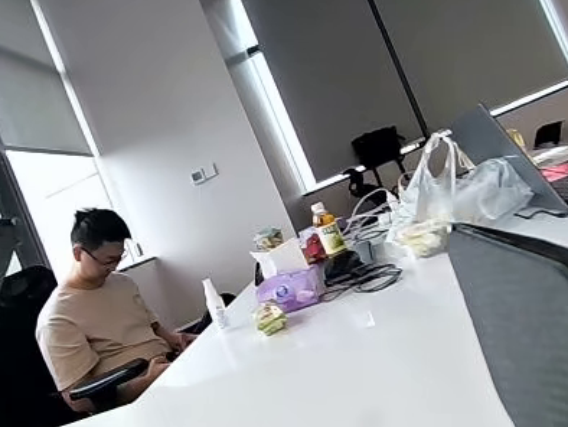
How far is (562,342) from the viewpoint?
2.29 inches

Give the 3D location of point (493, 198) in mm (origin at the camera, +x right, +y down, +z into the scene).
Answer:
(404, -30, 891)

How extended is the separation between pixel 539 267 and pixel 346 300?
0.73 m

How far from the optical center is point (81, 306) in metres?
1.42

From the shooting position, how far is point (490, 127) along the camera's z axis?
0.84 m

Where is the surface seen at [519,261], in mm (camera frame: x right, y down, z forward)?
(34, 7, 66)

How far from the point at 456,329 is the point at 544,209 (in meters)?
0.47

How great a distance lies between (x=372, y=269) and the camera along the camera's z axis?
917mm

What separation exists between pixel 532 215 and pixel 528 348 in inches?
35.31

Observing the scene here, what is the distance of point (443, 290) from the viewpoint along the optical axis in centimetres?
63.4

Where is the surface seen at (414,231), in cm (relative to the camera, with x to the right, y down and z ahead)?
(25.7, 3.6, 89.4)

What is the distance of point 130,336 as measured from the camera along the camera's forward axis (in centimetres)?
149.9

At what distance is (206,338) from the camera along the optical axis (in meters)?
0.90

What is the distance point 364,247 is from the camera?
3.552 ft

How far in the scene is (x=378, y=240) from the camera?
103.8cm
